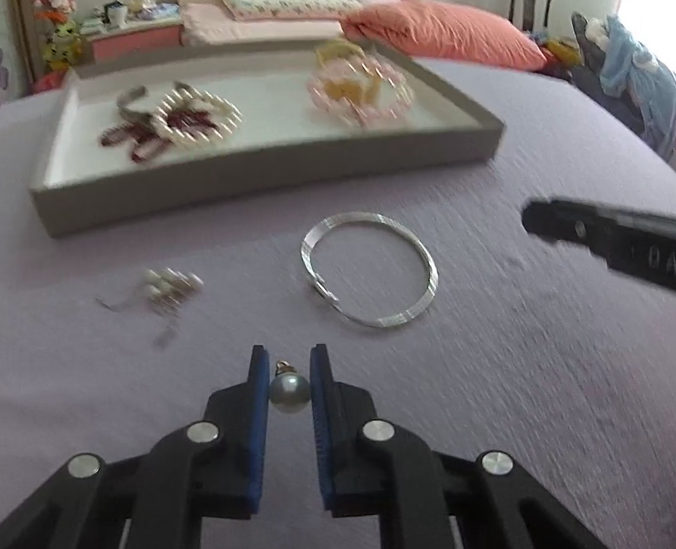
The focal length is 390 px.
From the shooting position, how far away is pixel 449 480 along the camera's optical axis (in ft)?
0.218

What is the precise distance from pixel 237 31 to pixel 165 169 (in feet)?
5.048

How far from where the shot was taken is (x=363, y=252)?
0.205 meters

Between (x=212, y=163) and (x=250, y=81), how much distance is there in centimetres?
18.7

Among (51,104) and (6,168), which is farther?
(51,104)

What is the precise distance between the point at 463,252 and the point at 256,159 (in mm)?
128

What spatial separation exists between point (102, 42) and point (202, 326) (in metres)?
1.894

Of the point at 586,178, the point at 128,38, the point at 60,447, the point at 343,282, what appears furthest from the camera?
the point at 128,38

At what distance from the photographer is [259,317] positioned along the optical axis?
16.8 cm

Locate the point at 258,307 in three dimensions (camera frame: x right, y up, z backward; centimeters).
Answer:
(-3.6, -1.5, -17.2)

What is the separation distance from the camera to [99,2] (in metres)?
1.376

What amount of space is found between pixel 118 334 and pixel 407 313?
0.133 meters

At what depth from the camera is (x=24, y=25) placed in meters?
1.194

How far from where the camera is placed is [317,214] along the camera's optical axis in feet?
0.718

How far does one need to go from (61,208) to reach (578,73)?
2470 millimetres

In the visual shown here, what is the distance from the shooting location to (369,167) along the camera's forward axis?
0.242m

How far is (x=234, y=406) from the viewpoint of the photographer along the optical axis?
3.22 inches

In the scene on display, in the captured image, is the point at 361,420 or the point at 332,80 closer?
the point at 361,420

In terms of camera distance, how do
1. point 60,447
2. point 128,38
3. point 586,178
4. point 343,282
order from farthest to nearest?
1. point 128,38
2. point 586,178
3. point 343,282
4. point 60,447

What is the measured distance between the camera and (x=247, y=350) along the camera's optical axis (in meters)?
0.157

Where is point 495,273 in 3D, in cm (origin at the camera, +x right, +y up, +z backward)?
(9.1, 0.0, -21.3)

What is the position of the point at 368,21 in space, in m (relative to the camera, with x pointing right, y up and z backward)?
(0.149, 0.983, -1.290)

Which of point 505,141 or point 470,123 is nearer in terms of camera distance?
point 470,123
